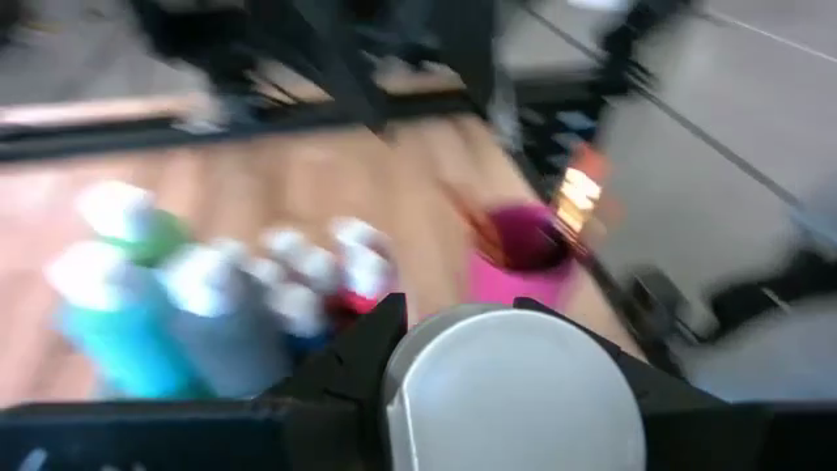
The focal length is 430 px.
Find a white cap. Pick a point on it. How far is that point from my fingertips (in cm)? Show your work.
Where the fingertips would meet: pixel (461, 313), depth ~ 11.0 cm
White cap: pixel (114, 204), depth ~ 23.6 cm
Forward = object depth - fingertip depth = 23.6 - 11.0 = 12.6 cm
Right of the fingertips ~ -18.4 cm
Down from the fingertips ~ -3.9 cm
Total distance = sqrt(forward**2 + right**2 + down**2) = sqrt(12.6**2 + (-18.4)**2 + (-3.9)**2) = 22.6 cm
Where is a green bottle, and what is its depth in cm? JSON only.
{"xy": [132, 224], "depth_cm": 24.3}
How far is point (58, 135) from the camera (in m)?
0.596
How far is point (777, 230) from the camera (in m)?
1.734
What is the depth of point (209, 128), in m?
0.610
